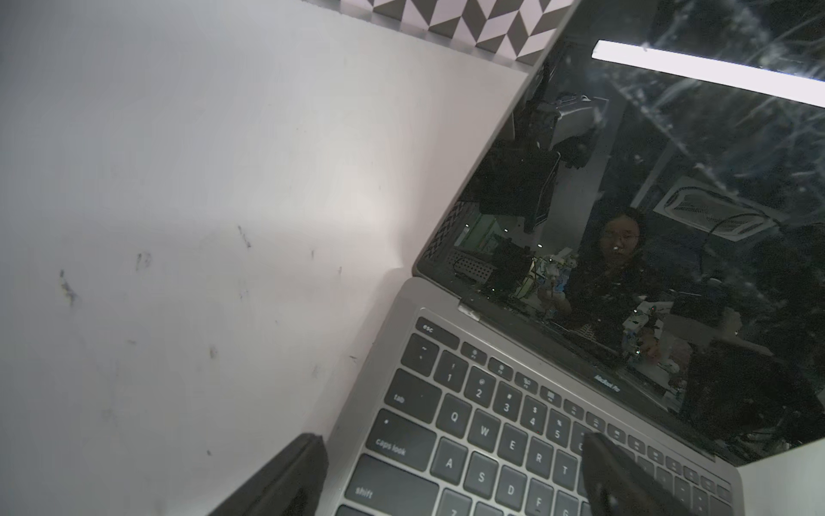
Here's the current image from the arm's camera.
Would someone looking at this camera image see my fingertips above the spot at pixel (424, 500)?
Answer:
Yes.
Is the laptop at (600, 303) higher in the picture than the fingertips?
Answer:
Yes.
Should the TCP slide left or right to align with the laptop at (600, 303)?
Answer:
Right.
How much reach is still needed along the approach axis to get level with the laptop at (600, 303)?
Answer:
Approx. 0.08 m.
